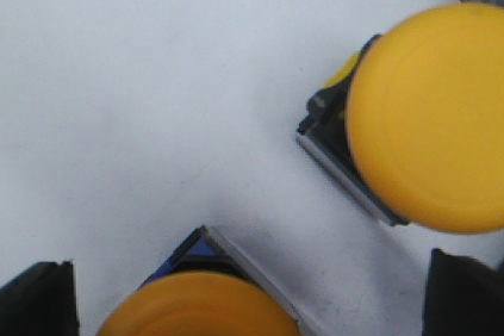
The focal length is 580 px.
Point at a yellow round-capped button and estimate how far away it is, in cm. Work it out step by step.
Location: (464, 111)
Opposite edges: (463, 4), (463, 231)
Apparent size = 231 - 4 = 227 px
True size ~ 3.7 cm
Depth = focal length * true size / apparent size = 580 * 3.7 / 227 = 9.5 cm
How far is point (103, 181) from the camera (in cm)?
16.9
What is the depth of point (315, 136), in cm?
13.9
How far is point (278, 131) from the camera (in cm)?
17.0
